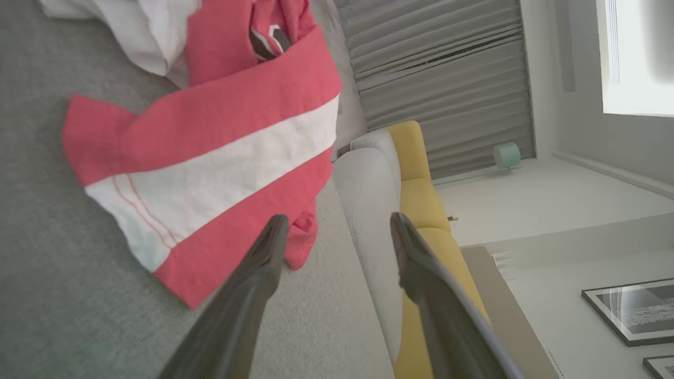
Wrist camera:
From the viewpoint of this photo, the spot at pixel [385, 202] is 40.2in away.
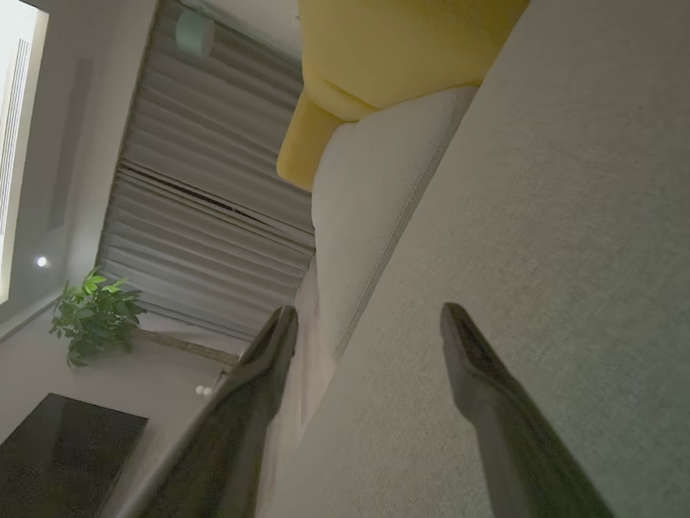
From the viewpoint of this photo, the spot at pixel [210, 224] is 147.5in away.
